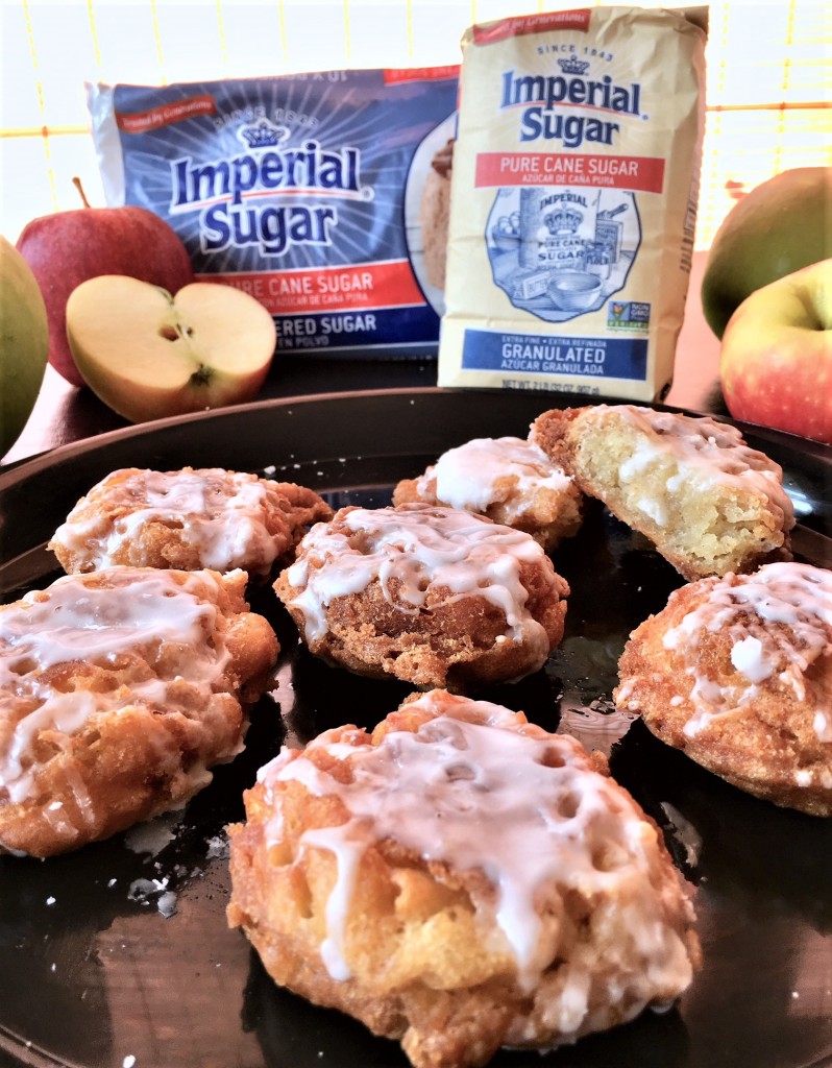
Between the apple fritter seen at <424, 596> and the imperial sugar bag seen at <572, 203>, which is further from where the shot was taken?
The imperial sugar bag sits farther back.

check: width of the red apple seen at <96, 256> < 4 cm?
no

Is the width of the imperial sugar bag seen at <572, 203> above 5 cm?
yes

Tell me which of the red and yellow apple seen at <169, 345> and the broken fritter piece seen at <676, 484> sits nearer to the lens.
The broken fritter piece.

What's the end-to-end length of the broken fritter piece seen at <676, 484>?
Roughly 9 cm.

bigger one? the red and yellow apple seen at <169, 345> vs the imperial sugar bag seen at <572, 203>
The imperial sugar bag, in real size.

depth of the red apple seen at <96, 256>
Close to 55 cm.

